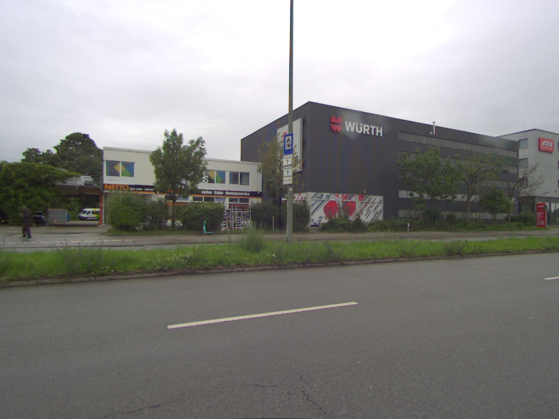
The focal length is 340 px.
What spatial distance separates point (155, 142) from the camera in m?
25.9

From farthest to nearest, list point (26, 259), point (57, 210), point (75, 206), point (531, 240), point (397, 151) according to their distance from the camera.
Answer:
point (75, 206)
point (57, 210)
point (397, 151)
point (531, 240)
point (26, 259)

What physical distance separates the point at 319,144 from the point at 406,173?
1073 centimetres

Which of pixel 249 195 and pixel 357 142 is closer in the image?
pixel 357 142

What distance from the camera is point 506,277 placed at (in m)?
7.85

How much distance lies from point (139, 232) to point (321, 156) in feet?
64.8

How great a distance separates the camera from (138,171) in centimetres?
3631

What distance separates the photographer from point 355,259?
383 inches

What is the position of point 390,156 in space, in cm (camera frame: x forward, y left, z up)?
(3982, -1272, 590)

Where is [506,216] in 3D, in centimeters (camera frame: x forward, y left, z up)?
(4647, -3037, -94)

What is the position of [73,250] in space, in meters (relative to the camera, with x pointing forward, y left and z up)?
(7.16, 4.33, -0.83)

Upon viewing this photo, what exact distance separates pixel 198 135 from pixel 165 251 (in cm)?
2041

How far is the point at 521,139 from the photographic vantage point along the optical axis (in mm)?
58085

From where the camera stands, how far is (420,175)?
3913cm

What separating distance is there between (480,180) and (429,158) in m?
9.77

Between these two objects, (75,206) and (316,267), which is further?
(75,206)

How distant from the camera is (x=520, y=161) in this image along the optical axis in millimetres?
57732

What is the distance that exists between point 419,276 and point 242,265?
4054 mm

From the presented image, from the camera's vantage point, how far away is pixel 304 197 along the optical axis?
3481 centimetres

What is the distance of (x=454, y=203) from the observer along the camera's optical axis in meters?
45.3

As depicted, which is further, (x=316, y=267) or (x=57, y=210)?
(x=57, y=210)

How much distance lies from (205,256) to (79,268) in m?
2.56

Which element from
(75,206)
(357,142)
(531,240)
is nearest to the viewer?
(531,240)
